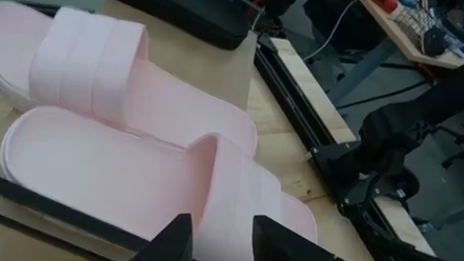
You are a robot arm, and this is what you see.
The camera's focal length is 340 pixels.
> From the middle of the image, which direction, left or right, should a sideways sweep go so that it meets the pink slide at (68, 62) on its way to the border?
Left
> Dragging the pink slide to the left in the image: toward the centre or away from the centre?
Away from the centre
